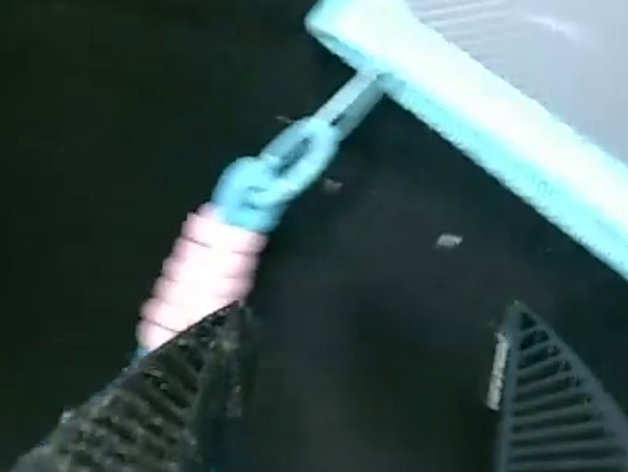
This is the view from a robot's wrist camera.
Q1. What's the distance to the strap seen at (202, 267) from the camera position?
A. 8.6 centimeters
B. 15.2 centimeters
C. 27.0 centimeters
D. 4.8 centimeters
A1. B. 15.2 centimeters

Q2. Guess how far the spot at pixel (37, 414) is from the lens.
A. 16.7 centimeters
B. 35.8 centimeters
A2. A. 16.7 centimeters

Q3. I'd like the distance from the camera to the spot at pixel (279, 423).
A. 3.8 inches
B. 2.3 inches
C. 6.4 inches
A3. C. 6.4 inches

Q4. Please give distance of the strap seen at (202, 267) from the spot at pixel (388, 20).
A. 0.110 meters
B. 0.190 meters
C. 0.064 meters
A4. C. 0.064 meters

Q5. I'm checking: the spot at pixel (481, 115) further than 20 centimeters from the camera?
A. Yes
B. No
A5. B. No

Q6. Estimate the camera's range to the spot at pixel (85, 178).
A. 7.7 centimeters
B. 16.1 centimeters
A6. B. 16.1 centimeters

